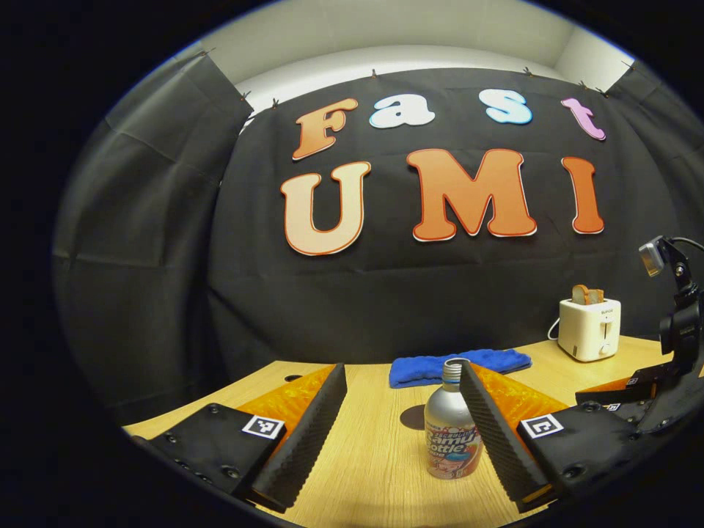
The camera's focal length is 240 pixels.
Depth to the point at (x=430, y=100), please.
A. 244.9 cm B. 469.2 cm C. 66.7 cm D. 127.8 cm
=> C. 66.7 cm
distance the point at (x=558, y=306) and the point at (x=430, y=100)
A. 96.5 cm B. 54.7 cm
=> A. 96.5 cm
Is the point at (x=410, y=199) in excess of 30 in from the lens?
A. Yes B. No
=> B. No
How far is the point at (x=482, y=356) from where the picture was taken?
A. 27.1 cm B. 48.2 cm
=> B. 48.2 cm
